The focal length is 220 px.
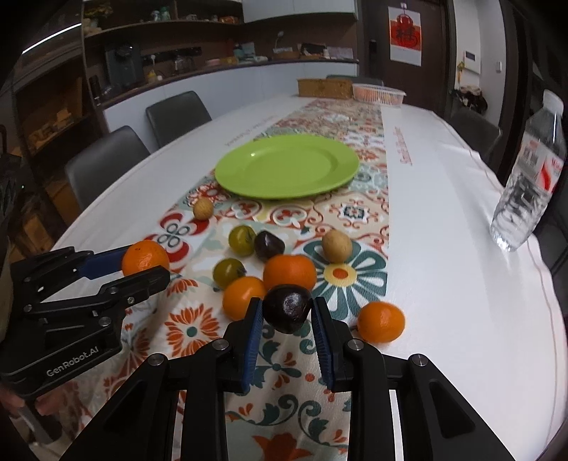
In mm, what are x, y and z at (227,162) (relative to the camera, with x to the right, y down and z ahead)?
(-97, -133, 329)

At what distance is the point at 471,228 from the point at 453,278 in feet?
0.346

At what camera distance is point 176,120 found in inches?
35.63

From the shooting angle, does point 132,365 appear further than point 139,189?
No

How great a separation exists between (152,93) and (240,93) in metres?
0.841

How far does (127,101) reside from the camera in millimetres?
662

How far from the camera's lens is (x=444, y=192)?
0.271m

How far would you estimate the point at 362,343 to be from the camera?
0.239 ft

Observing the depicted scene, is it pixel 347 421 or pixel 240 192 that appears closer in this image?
pixel 347 421

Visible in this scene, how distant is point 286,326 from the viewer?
0.112 metres

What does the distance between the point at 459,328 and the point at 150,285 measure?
0.791 feet

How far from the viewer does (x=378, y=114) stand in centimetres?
61.8

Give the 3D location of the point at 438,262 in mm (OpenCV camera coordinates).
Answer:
(153, 19, 184)

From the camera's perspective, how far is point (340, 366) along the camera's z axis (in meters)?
0.066

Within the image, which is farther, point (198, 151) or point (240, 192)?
point (198, 151)

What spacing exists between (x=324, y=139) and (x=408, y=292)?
306 millimetres

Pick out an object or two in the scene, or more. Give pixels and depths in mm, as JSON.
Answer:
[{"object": "dark plum", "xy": [287, 307], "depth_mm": 111}]

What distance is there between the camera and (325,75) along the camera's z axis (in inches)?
57.79
